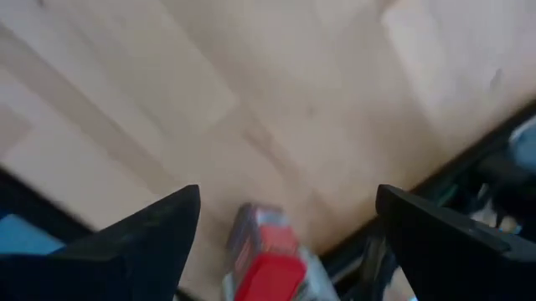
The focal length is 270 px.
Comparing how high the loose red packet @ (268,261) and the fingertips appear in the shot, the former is lower.
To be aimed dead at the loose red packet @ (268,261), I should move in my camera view down.
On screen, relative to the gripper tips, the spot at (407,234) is lower.
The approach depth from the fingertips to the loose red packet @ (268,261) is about 77 mm.
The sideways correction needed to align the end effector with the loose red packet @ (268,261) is 9 mm left.
